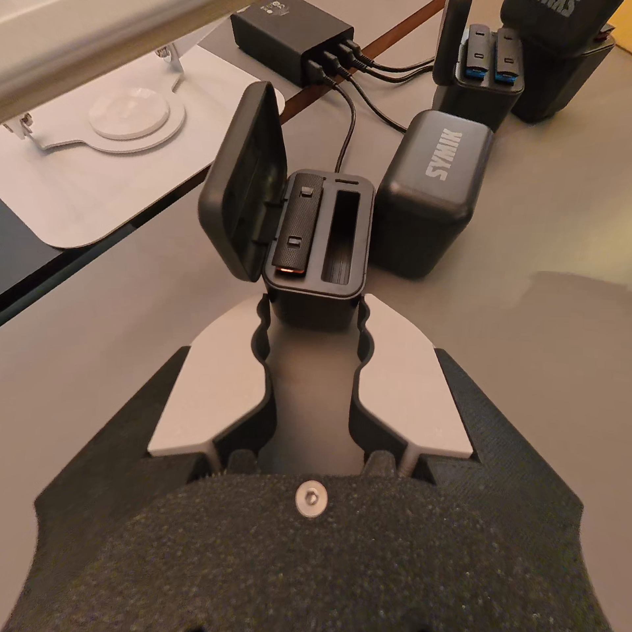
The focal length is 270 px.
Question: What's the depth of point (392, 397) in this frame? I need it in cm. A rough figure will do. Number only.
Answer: 7

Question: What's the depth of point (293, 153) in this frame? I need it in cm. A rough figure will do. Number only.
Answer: 22

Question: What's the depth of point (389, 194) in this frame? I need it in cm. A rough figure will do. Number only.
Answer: 13

